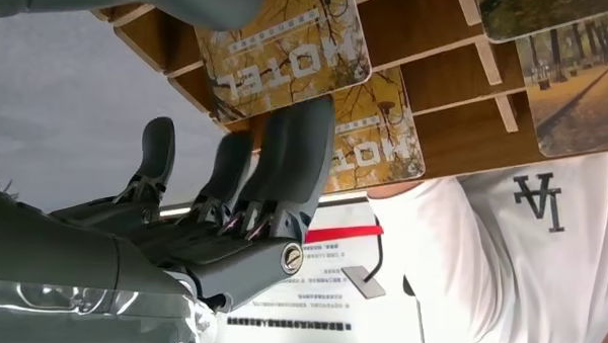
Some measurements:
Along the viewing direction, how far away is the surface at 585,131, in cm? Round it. 12
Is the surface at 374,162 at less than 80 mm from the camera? Nope.
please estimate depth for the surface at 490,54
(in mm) 118
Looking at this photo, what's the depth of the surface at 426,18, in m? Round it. 0.12
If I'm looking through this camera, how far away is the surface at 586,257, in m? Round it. 0.50
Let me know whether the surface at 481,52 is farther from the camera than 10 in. Nope.
